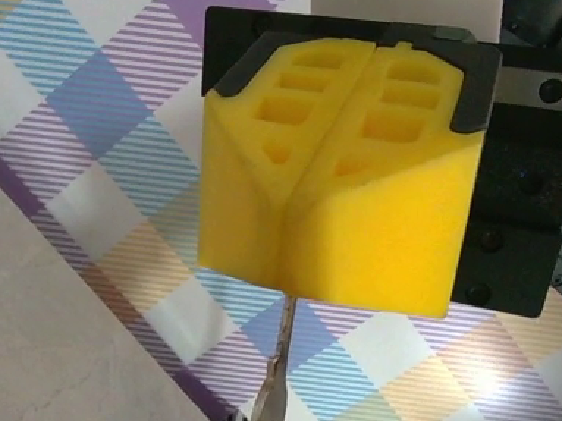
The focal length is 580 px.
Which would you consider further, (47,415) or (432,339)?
(432,339)

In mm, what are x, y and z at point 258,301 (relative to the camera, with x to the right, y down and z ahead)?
(-27, 113, 706)

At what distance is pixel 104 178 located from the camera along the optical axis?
2.240 feet

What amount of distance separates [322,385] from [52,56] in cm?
50.6

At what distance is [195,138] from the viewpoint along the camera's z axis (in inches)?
26.31

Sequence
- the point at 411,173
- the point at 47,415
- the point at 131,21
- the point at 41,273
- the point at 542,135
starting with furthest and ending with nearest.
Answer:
the point at 131,21
the point at 41,273
the point at 47,415
the point at 542,135
the point at 411,173

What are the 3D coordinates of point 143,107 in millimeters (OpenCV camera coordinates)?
(-155, -115, 664)

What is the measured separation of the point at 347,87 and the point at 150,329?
0.66 meters

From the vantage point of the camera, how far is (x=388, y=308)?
9.2 centimetres

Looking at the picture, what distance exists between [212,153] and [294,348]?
0.64 m

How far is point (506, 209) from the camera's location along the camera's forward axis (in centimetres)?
15.4

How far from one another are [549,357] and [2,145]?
0.71 m

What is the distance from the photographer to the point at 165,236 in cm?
69.5

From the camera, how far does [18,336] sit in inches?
19.21

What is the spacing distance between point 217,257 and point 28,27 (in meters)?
0.65

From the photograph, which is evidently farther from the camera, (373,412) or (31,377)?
(373,412)

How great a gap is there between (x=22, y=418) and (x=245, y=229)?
422 millimetres

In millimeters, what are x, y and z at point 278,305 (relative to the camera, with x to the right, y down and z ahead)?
(-3, 119, 706)

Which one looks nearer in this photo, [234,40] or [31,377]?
[234,40]

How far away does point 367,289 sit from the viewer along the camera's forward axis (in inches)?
3.50

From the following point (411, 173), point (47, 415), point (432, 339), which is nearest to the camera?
point (411, 173)

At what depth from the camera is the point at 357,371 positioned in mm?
722

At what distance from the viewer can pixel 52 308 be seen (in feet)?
1.82
